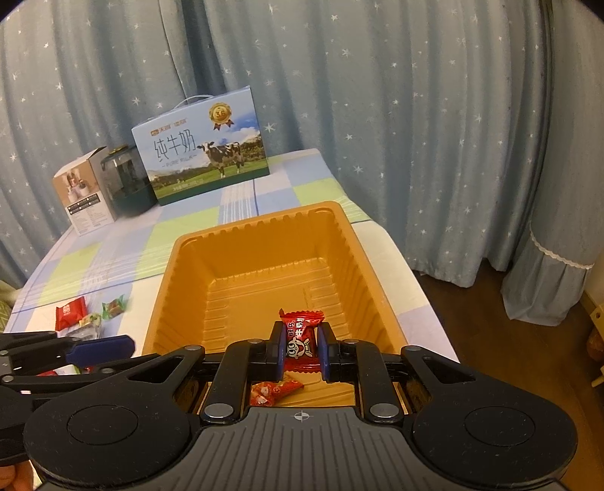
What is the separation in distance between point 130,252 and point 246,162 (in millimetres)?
312

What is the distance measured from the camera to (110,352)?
16.9cm

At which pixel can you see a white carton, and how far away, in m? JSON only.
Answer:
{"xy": [85, 200], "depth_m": 0.549}

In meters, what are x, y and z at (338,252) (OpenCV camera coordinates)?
(0.042, -0.010, 0.314)

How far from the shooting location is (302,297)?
328 millimetres

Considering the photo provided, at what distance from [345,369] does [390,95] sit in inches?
35.05

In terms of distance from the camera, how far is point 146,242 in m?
0.49

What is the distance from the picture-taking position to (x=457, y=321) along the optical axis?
3.563 feet

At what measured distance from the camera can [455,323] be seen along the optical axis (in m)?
1.08

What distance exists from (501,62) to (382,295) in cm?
95.5

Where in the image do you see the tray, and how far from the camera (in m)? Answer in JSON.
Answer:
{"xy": [257, 227], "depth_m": 0.350}

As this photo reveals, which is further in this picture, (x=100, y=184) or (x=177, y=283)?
(x=100, y=184)

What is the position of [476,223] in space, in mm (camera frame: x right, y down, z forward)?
(707, -156, 975)

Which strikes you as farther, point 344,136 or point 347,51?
point 344,136

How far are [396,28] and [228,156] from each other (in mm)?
649

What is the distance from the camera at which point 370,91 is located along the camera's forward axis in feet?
2.28

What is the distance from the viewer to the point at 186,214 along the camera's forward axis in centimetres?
54.1

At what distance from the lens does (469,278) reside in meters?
1.15

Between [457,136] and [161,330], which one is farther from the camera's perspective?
[457,136]
